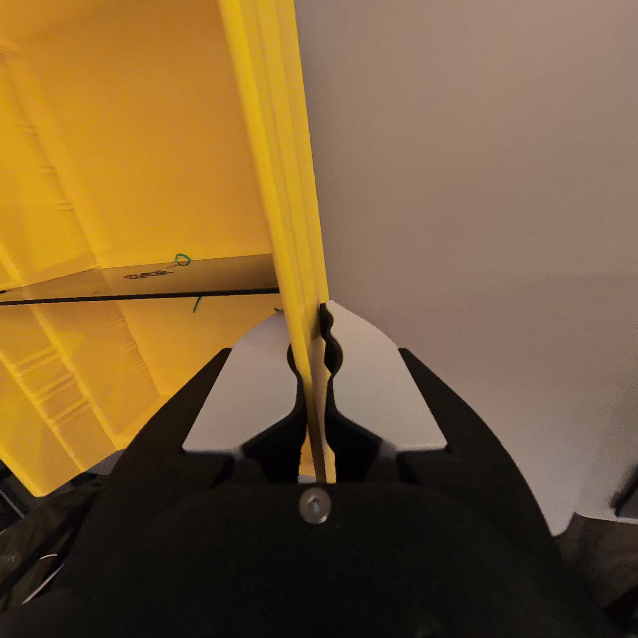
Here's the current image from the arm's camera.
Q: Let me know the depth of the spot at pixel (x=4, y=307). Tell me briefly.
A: Measured from the camera, the spot at pixel (x=4, y=307) is 166 millimetres away.
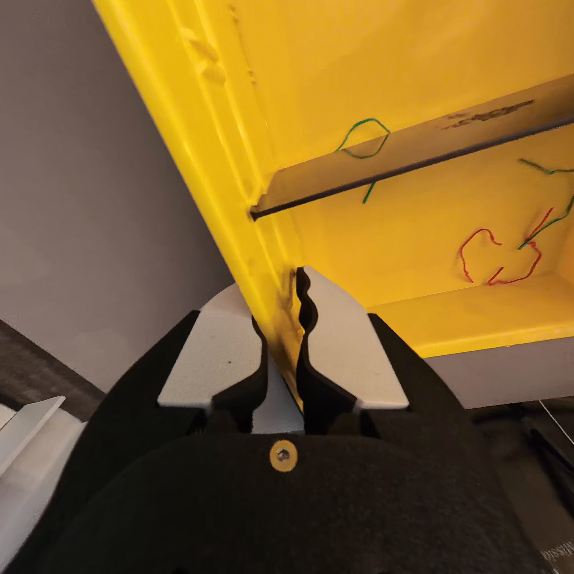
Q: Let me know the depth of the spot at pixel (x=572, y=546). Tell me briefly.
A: Measured from the camera, the spot at pixel (x=572, y=546) is 252 millimetres away.
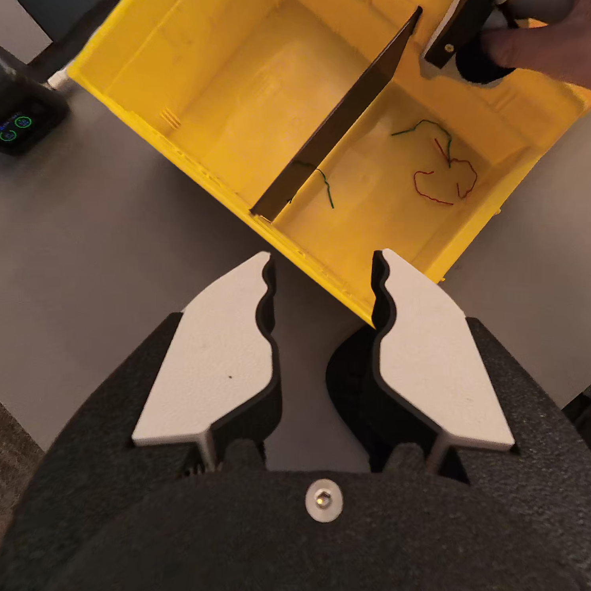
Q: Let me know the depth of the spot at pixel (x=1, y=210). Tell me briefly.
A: Measured from the camera, the spot at pixel (x=1, y=210) is 340 millimetres away.
